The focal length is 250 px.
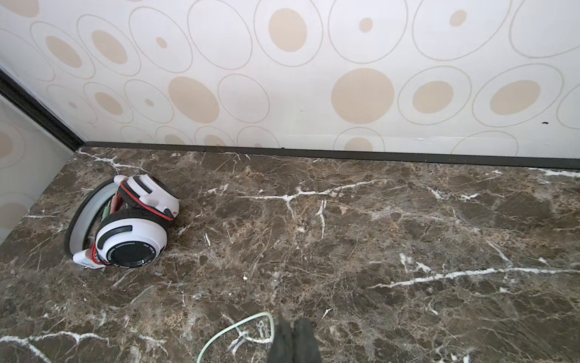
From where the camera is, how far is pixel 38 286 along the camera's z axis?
1.505ft

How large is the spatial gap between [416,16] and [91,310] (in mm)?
639

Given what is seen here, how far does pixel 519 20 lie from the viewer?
0.973 feet

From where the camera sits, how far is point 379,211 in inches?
16.14

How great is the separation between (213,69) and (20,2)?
32.1cm

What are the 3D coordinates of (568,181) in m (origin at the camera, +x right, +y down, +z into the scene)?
(0.432, 0.000, 0.376)

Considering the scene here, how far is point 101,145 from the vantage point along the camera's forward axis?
2.196 ft

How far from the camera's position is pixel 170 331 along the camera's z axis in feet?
1.214

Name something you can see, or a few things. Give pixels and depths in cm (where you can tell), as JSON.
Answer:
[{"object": "pale green cable", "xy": [198, 361]}, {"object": "white headphones", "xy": [128, 232], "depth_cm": 37.7}]

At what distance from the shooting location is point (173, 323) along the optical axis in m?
0.376

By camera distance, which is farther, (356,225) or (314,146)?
(314,146)

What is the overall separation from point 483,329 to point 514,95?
0.312 m

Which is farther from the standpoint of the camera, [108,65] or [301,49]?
[108,65]

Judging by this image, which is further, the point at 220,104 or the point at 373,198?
the point at 220,104

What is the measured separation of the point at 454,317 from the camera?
310 millimetres

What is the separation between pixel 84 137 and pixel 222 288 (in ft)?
2.027

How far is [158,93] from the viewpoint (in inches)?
20.60

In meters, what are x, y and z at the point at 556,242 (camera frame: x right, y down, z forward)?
(0.370, 0.079, 0.335)
